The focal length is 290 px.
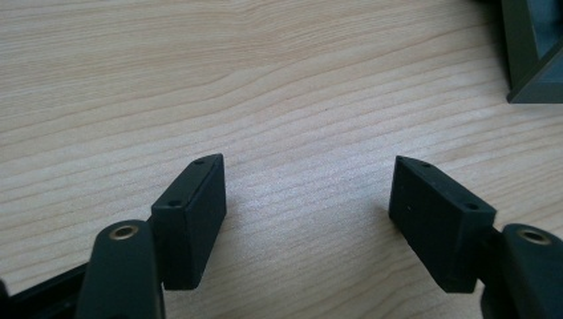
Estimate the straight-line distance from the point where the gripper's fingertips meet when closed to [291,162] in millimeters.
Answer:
11

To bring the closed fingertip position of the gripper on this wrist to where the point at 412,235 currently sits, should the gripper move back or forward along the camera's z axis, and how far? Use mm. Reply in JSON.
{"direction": "back", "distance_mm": 31}

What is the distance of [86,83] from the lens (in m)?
0.140

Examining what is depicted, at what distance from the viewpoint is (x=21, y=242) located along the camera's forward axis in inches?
4.04

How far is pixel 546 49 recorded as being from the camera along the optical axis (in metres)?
0.123

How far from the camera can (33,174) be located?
11.6cm

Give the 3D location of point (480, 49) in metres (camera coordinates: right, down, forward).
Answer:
(0.107, -0.059, 0.155)

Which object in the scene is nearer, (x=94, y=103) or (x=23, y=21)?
(x=94, y=103)

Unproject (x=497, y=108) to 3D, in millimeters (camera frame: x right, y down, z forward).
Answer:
(102, -24, 135)

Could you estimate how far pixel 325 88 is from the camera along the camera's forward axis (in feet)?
0.459

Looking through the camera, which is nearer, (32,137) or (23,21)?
(32,137)

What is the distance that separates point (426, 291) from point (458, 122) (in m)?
0.077

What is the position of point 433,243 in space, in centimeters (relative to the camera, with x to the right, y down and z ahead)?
(3.9, 2.1, 7.3)

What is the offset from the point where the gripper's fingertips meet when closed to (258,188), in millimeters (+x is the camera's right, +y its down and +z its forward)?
(-19, 4, 1)

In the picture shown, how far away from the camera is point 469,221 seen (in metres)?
0.063

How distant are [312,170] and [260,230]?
0.032m

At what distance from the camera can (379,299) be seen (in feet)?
0.313

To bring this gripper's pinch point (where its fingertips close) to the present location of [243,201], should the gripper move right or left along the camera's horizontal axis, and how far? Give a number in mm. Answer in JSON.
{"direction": "left", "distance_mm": 24}

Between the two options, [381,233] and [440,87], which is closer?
[381,233]

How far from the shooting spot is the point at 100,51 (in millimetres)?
151

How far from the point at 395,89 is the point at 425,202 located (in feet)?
0.264

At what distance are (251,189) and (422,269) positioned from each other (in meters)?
0.068

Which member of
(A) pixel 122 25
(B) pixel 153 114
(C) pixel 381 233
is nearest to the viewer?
(C) pixel 381 233

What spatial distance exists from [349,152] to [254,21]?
0.097 meters

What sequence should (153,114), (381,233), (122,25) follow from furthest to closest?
(122,25), (153,114), (381,233)

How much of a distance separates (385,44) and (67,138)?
0.532ft

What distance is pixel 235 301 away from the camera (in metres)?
0.095
